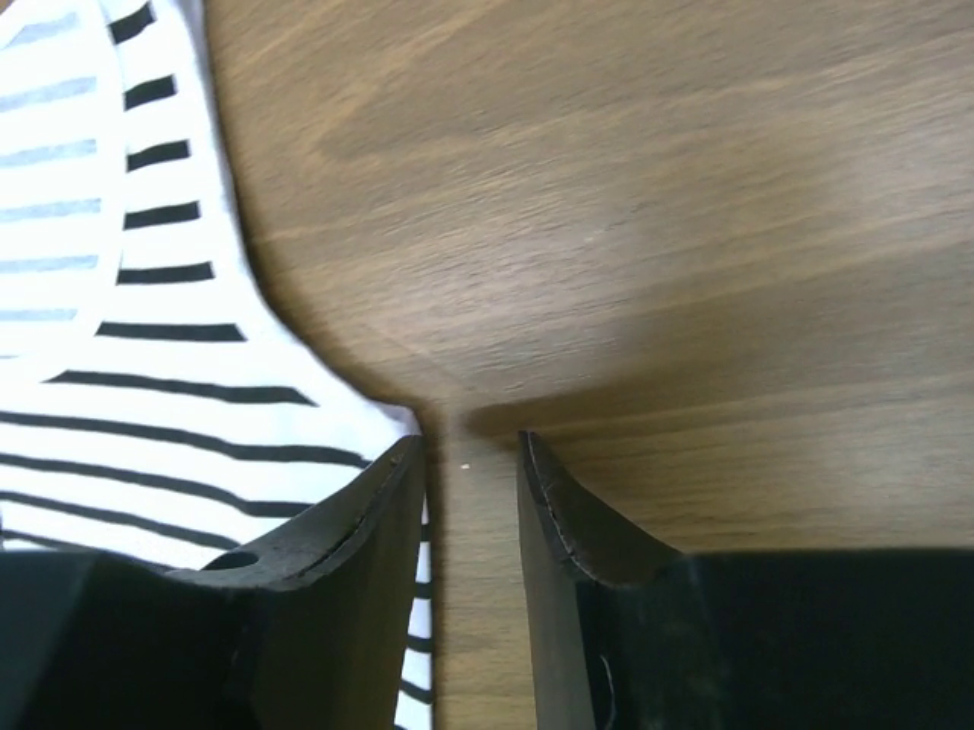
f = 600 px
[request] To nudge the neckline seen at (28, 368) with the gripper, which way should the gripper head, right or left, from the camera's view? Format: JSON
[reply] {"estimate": "left"}
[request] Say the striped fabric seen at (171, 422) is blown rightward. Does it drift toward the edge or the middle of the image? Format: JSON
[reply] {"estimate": "the middle"}
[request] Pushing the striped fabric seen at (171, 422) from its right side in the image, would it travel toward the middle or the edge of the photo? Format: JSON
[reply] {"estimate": "the edge"}
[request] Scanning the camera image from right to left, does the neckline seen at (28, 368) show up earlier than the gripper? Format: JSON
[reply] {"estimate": "no"}
